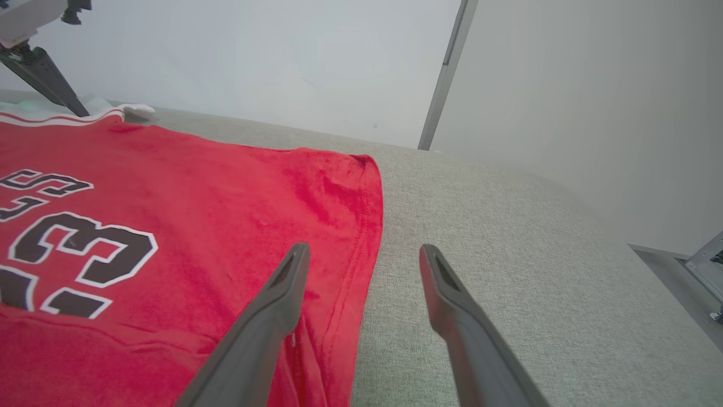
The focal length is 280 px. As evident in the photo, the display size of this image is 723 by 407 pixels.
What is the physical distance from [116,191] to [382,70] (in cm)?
43.3

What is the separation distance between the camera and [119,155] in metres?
0.268

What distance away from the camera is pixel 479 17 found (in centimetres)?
43.7

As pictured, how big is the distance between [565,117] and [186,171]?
0.623 meters

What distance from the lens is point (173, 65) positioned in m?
0.524

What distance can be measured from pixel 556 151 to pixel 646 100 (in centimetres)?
16.2

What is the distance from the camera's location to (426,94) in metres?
0.519

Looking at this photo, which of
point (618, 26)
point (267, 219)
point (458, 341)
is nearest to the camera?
point (458, 341)

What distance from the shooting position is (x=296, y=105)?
0.554 m

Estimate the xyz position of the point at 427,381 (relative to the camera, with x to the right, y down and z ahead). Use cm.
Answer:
(3.7, 9.7, 15.0)

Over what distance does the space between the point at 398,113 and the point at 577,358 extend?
0.470 meters

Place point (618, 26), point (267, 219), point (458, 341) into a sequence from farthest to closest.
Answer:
point (618, 26), point (267, 219), point (458, 341)

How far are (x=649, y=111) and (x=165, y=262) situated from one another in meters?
0.754

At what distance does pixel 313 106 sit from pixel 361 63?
0.125 meters

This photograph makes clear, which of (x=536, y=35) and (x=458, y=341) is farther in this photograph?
(x=536, y=35)

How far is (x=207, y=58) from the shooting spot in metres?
0.512

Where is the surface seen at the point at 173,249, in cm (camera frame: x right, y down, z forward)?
(-13.3, 3.3, 19.7)

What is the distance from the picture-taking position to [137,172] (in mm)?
254

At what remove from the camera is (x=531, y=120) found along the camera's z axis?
527mm

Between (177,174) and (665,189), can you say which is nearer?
(177,174)

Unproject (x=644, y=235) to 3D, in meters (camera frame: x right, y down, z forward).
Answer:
(0.687, 0.077, 0.643)

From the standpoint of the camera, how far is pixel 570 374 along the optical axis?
0.162 m

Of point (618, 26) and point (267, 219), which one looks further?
point (618, 26)
